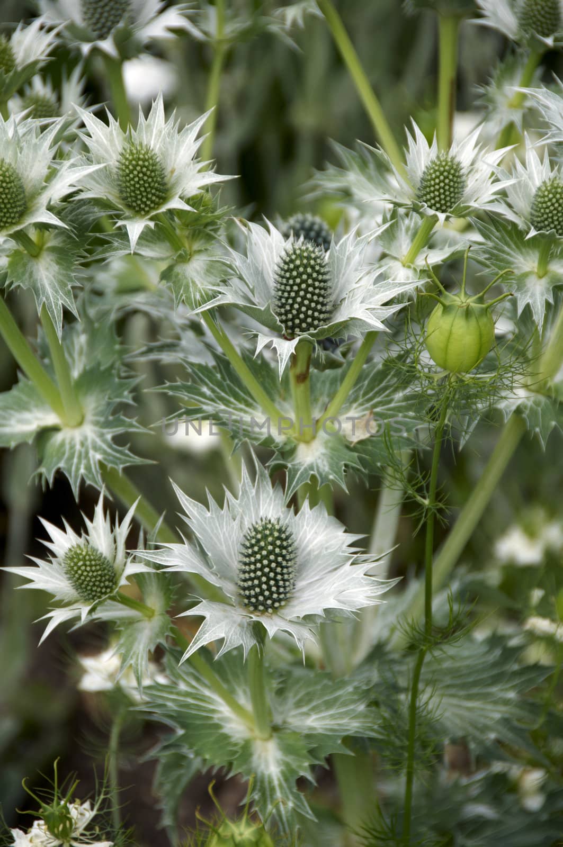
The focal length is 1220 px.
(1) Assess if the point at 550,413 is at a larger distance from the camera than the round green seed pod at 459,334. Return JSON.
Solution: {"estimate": true}
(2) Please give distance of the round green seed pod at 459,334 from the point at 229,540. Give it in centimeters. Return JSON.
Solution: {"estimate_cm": 11.5}
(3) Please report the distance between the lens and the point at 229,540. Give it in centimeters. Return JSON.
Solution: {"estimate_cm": 45.4}
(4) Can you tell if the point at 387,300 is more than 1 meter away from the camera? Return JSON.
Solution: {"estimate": false}
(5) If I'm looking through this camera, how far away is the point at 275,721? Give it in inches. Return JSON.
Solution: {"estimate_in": 19.7}
